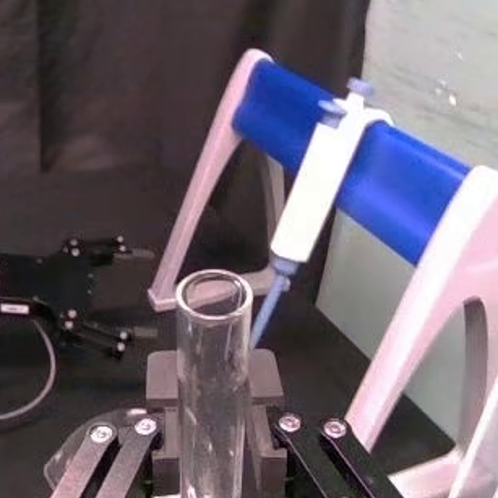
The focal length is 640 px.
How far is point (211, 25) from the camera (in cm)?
93.6
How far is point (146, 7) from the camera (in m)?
0.904
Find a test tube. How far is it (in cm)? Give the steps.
Location: (213, 296)
Opposite edges: (179, 385), (247, 385)
Apparent size = 247 - 179 = 68 px
True size ≈ 1.5 cm
Depth = focal length * true size / apparent size = 640 * 1.5 / 68 = 14.1 cm
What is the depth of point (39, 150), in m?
0.935
